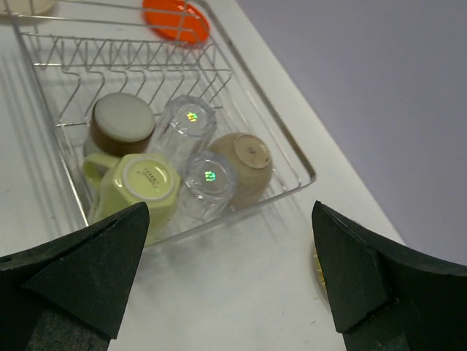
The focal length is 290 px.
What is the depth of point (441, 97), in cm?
50.2
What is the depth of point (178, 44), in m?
0.594
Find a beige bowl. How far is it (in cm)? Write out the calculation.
Pixel: (249, 155)
Edge pixels: (231, 133), (259, 200)
Size in the image = √((259 - 231)² + (200 - 133)²) = 73 px
Real size ≈ 10.9 cm
Depth = focal length · real size / size in the image = 290 · 10.9 / 73 = 43.3 cm
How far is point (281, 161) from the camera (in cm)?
56.7
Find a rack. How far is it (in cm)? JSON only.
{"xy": [74, 69], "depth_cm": 45.3}
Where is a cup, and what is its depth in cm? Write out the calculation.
Pixel: (135, 178)
Edge pixels: (95, 199), (176, 199)
Size in the image = 176 - 95 = 81 px
Real size ≈ 7.9 cm
Depth = focal length · real size / size in the image = 290 · 7.9 / 81 = 28.3 cm
